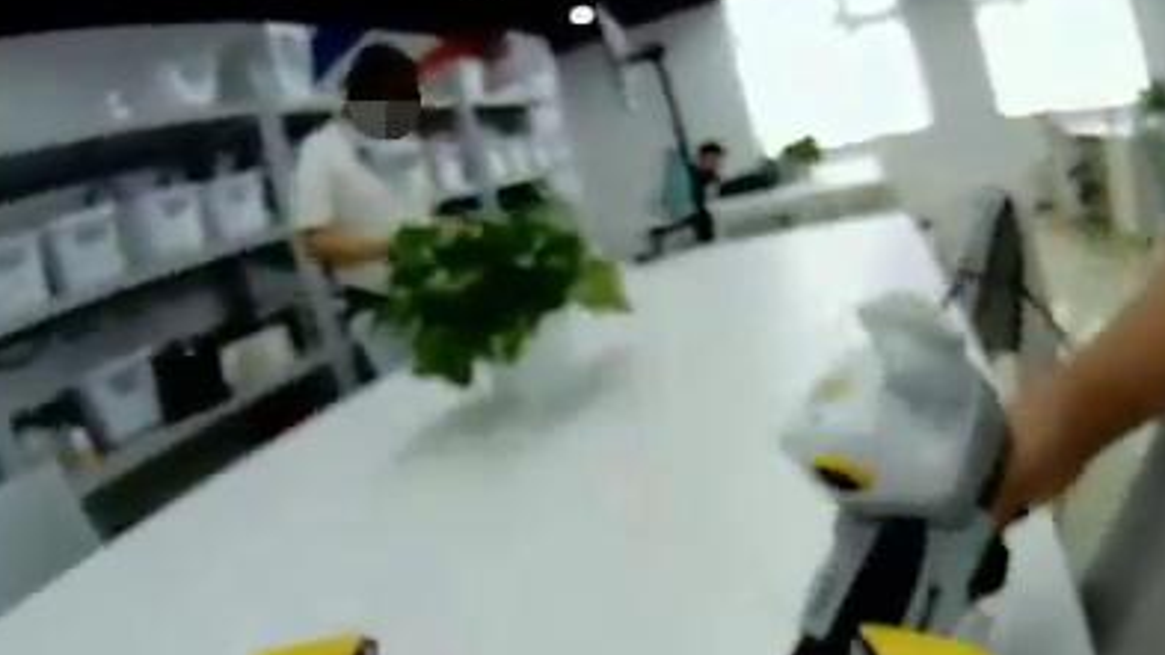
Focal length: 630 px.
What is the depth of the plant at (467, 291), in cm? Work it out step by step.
Real size ≈ 28.4 cm
Edges: (391, 327), (579, 240)
Size in pixels = √((579 − 391)² + (327 − 240)²) = 207 px
Distance = focal length × real size ÷ size in pixels = 630 × 28.4 ÷ 207 = 86.4 cm
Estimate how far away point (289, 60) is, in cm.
239.0
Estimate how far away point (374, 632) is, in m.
0.45
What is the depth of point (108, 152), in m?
1.72
